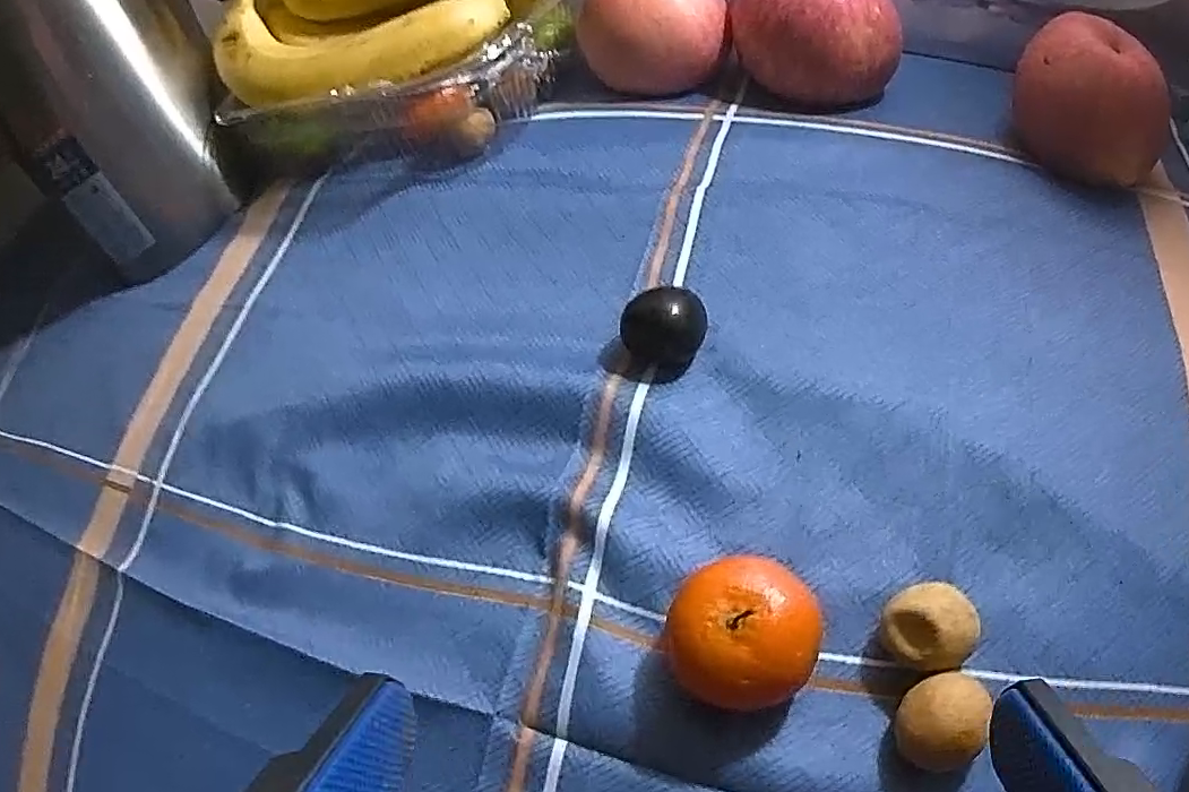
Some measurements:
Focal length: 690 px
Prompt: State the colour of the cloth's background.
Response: The cloth's background is blue.

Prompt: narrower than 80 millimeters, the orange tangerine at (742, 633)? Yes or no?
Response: Yes.

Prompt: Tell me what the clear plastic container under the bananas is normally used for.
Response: Holding or storing food

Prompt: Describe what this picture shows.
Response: A gripper's two blue-padded fingers reach over a blue cloth with white and tan stripes, on which sit an orange citrus fruit, two small tan round fruits, a dark round fruit, some reddish fruits, a clear container with bananas and a shiny metal cylinder.

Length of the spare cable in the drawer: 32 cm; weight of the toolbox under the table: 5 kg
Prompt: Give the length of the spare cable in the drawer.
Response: 32 cm

